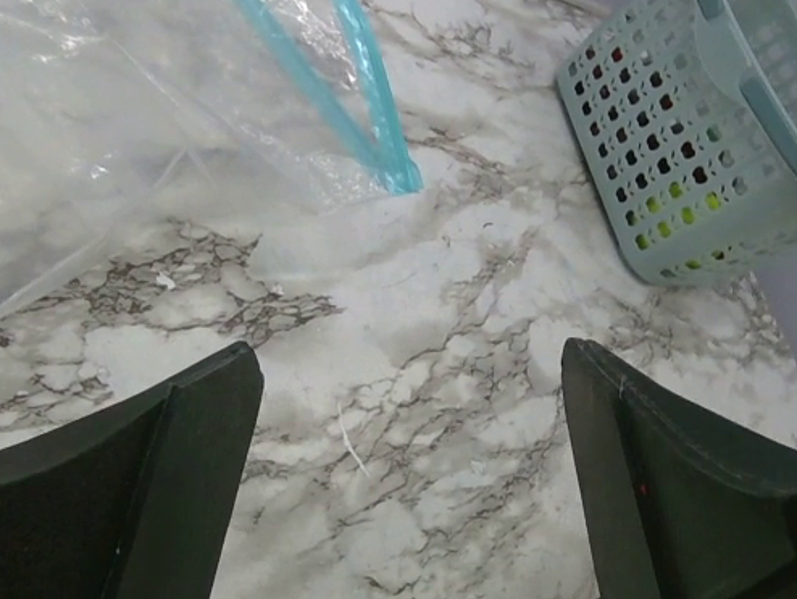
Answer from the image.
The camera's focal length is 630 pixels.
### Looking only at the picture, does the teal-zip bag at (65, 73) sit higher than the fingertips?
yes

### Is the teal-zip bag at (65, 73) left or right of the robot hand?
left

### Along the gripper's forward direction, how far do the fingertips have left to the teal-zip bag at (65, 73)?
3.6 inches

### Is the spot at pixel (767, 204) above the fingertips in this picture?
yes

